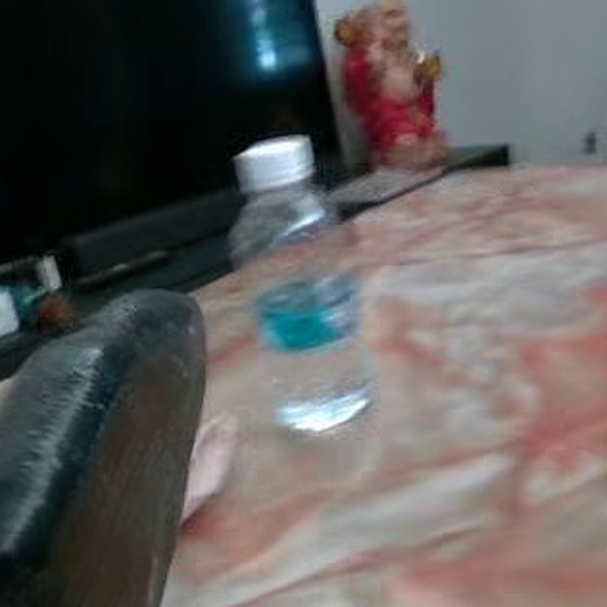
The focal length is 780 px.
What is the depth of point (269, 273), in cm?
36.4
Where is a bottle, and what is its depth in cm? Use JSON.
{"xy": [292, 244], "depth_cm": 36.1}
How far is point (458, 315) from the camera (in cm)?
51.3
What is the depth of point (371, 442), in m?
0.372
